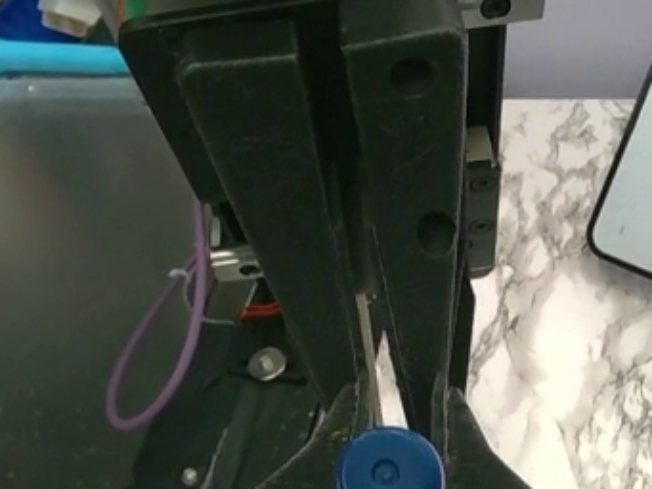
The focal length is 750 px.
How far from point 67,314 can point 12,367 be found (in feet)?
0.204

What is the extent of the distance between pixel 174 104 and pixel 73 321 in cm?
56.9

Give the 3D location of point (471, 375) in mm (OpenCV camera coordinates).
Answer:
(107, 97, 542)

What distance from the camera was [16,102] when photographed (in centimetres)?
95.8

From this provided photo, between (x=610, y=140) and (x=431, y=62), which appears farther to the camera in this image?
(x=610, y=140)

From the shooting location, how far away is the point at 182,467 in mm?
549

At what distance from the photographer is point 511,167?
0.684m

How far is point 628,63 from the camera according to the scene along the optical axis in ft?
2.356

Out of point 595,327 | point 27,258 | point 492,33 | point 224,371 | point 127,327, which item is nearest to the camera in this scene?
point 492,33

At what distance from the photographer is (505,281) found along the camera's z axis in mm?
594

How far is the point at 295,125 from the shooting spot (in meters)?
0.137

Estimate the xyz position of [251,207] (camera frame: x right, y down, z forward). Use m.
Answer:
(-0.014, -0.007, 0.146)

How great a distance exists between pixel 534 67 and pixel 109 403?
50.6 centimetres

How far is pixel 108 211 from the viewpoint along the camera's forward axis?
0.774m

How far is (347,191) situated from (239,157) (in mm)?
24

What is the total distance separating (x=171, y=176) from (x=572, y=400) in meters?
0.465

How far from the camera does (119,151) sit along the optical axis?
33.04 inches

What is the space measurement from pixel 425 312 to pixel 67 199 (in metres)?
0.709

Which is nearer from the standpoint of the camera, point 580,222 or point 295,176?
point 295,176

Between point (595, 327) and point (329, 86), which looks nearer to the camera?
point (329, 86)

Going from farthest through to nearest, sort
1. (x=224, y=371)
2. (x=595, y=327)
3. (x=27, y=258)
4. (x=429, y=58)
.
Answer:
(x=27, y=258) → (x=224, y=371) → (x=595, y=327) → (x=429, y=58)

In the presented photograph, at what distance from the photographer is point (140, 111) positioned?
882 mm

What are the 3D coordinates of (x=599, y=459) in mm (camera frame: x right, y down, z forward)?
(181, 143, 472)
